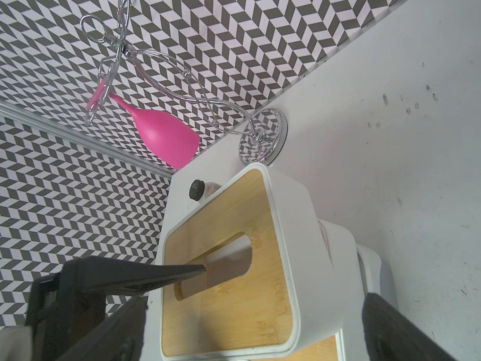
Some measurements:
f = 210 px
<question>How much space is there between your fingertips and the small jar?
(A) 565 mm
(B) 802 mm
(C) 398 mm
(D) 280 mm</question>
<answer>C</answer>
